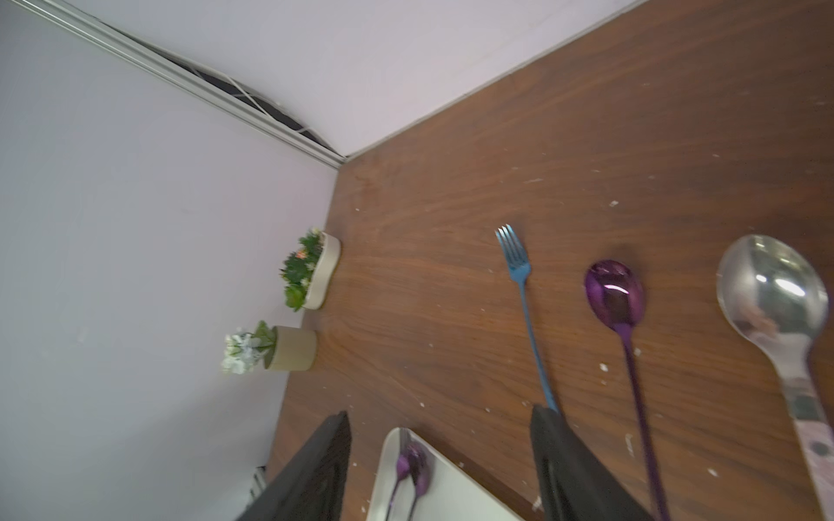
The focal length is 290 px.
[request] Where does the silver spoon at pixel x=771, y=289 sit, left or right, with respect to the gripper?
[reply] Right.
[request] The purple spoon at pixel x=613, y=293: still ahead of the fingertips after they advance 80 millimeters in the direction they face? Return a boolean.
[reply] True
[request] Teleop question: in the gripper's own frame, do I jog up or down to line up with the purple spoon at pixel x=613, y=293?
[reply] Down.
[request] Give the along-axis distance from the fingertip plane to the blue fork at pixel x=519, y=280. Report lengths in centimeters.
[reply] Approximately 19.9 centimeters.
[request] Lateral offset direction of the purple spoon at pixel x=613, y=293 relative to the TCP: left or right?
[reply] Right.
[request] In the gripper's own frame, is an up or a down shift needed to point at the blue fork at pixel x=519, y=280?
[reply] Down.
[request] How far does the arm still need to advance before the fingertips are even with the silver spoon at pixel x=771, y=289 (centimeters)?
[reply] Approximately 7.9 centimeters.
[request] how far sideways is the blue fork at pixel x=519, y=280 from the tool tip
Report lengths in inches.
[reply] 3.7 inches right.
